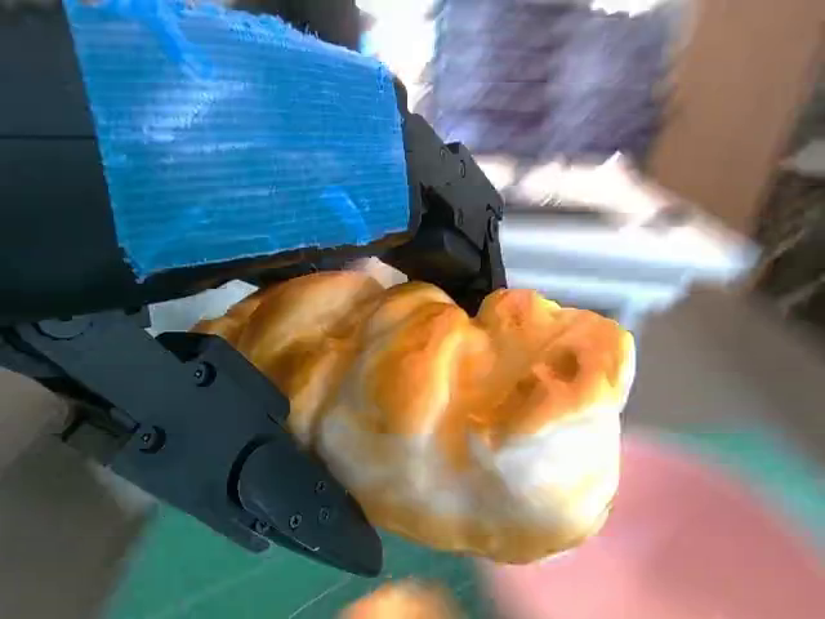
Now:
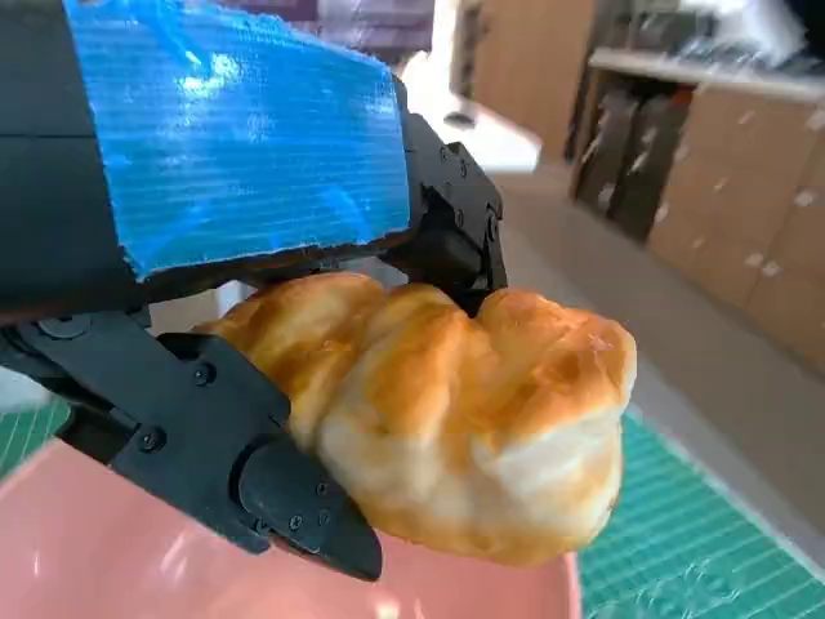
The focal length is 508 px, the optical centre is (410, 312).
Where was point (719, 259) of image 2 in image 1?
out of view
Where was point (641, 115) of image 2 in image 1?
out of view
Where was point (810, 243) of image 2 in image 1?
out of view
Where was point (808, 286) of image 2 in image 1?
out of view
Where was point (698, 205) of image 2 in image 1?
out of view
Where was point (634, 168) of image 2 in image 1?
out of view
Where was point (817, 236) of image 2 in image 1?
out of view
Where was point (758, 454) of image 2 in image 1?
out of view
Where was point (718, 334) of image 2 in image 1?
out of view
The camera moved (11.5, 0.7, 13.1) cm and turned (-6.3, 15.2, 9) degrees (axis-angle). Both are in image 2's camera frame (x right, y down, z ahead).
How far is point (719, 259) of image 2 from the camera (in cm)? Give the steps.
Same point in image 1: out of view, so can't triangulate
Estimated depth ≈ 209.3 cm
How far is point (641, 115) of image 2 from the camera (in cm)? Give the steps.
Same point in image 1: out of view, so can't triangulate
Estimated depth ≈ 264.4 cm
